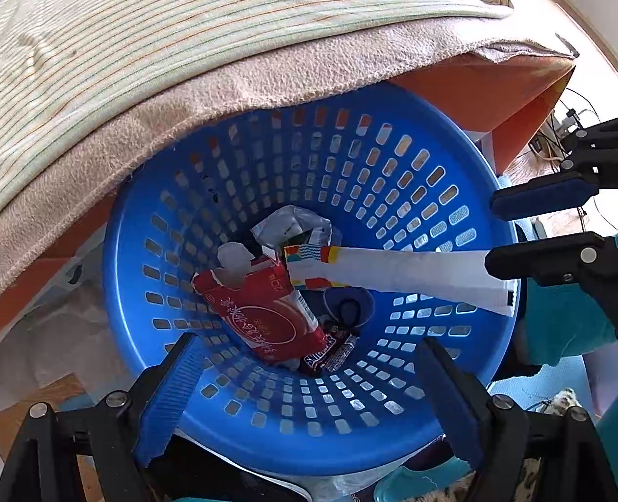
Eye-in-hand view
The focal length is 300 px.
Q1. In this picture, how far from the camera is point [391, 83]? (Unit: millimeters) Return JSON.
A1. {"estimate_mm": 182}

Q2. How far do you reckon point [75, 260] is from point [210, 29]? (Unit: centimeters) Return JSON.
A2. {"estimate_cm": 24.7}

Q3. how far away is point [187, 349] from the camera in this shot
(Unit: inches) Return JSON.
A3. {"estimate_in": 3.9}

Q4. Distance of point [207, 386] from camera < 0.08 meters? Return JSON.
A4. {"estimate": false}

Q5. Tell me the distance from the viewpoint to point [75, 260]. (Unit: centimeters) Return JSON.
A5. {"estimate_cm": 23.0}

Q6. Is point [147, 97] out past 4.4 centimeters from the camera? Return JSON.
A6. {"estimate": true}

